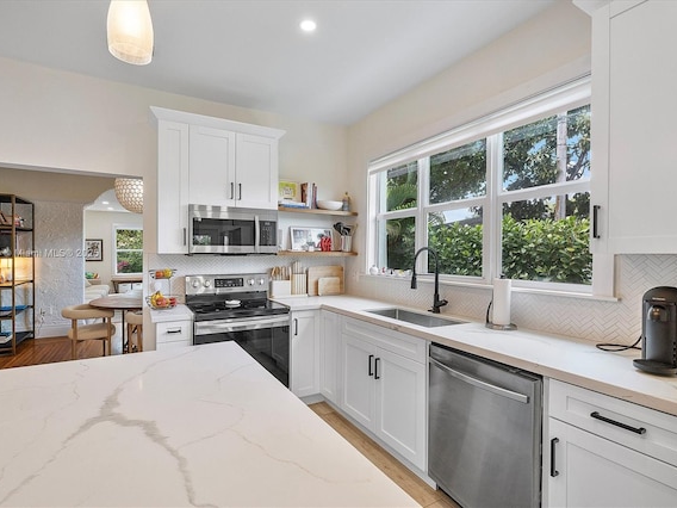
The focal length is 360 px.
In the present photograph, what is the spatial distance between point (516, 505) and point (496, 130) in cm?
203

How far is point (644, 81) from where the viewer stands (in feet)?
4.77

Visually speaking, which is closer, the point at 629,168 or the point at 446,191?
the point at 629,168

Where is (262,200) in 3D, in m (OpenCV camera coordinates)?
(-0.67, -0.47, 3.18)

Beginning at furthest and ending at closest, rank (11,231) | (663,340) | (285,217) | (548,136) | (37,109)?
1. (11,231)
2. (285,217)
3. (37,109)
4. (548,136)
5. (663,340)

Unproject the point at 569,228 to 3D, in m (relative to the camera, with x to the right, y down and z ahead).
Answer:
(1.27, -0.14, 2.05)

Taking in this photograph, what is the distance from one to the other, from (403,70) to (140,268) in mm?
9030

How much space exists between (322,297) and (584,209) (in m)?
2.23

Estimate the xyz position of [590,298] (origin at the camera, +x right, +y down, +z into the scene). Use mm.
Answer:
(1248, 221, 1848)

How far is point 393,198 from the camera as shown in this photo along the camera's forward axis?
3.41m

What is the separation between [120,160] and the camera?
9.61 feet

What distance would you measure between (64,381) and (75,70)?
8.74 ft

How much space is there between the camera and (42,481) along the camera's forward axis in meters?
0.64

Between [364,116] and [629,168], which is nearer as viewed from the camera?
[629,168]

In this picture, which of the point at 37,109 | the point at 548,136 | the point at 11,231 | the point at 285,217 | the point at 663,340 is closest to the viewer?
the point at 663,340

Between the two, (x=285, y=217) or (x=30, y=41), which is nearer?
(x=30, y=41)

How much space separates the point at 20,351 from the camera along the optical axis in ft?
15.3

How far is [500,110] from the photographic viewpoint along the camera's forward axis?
90.6 inches

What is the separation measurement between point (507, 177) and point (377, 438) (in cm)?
193

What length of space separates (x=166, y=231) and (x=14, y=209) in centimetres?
378

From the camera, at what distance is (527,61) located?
2.16 m

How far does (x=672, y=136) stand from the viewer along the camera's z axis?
1.38 m

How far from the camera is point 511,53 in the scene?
2243mm
